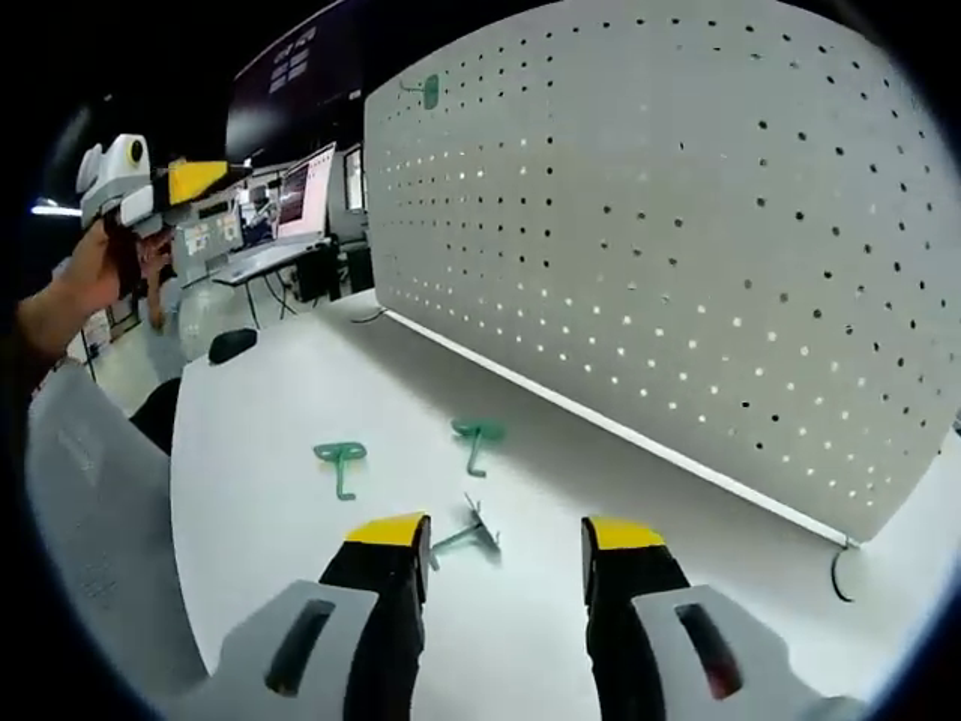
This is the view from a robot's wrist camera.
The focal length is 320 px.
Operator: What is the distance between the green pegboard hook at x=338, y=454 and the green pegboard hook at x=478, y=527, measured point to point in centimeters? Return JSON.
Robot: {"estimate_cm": 12}
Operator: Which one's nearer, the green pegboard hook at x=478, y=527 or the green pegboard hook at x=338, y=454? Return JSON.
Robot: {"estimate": "green pegboard hook at x=478, y=527"}
